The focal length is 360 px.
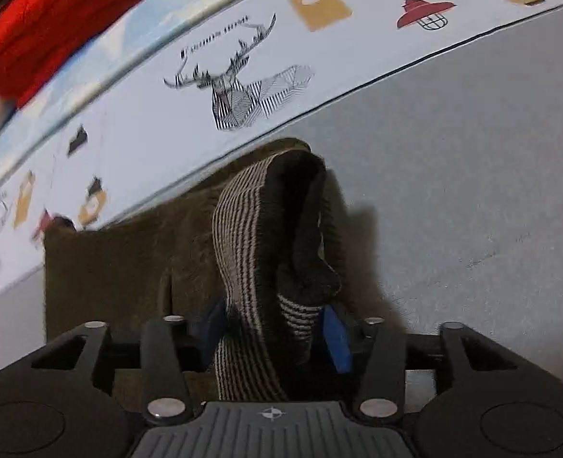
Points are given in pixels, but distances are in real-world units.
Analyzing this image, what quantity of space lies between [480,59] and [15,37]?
37.65 inches

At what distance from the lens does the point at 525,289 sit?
197mm

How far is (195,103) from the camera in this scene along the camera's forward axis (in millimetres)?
423

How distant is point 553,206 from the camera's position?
0.674ft

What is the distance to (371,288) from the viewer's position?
0.803ft

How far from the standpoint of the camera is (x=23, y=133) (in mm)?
703

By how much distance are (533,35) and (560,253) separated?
0.229 m

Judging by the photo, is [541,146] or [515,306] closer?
[515,306]

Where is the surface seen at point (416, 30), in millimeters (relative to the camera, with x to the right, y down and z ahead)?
(145, -209, 323)

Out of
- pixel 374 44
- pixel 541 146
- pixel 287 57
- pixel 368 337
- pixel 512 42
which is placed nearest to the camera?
pixel 368 337

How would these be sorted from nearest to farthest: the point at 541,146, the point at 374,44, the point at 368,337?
the point at 368,337
the point at 541,146
the point at 374,44

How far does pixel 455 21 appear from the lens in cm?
30.6

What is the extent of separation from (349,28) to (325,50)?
44 mm

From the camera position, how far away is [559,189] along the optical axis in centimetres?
20.7

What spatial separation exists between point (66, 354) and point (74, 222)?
0.432m

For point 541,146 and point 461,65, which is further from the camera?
point 461,65

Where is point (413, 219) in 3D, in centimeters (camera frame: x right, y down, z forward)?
(9.6, -0.6, 25.1)

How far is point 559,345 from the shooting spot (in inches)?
6.80

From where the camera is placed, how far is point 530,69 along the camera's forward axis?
0.250 meters

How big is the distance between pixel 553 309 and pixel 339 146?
0.705 ft

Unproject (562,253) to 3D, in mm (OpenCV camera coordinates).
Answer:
(193, 18, 192)

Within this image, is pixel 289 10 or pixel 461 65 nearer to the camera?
pixel 461 65

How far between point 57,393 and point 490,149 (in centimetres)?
29.5
